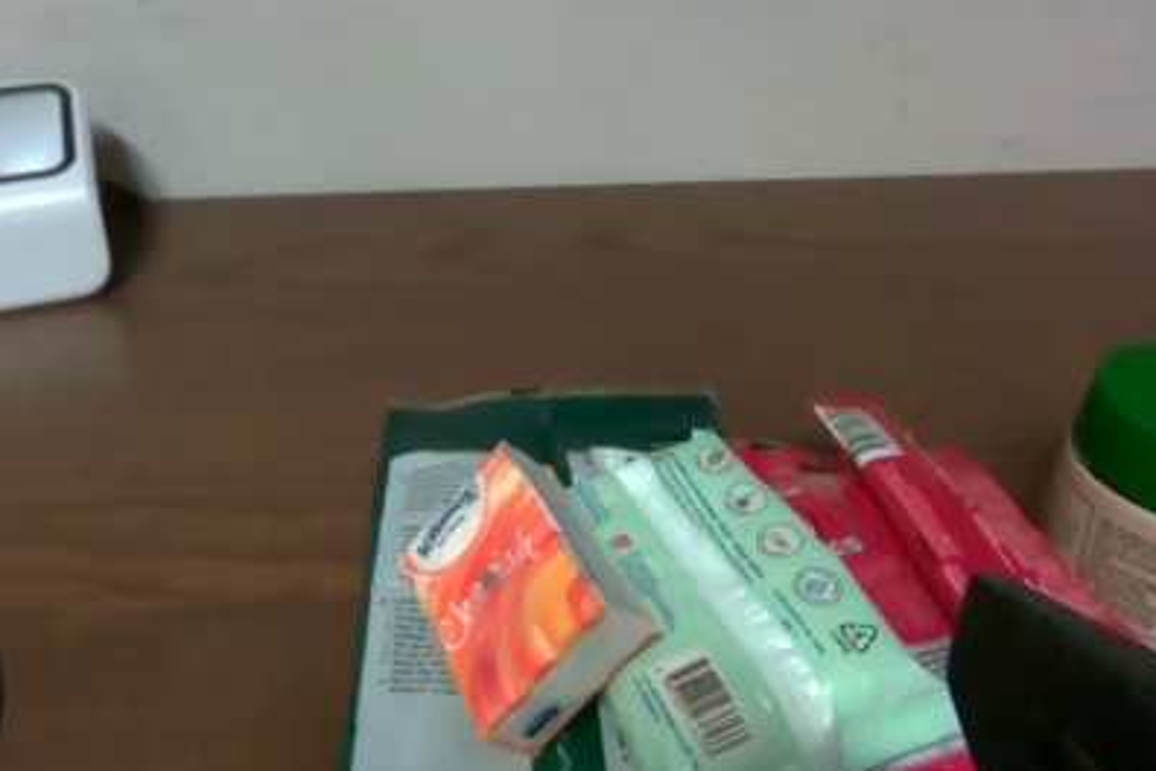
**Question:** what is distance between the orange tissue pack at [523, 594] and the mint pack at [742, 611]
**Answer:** Roughly 6.2 cm

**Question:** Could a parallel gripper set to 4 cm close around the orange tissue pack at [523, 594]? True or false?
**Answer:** False

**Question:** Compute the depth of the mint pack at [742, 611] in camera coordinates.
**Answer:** Roughly 26.0 cm

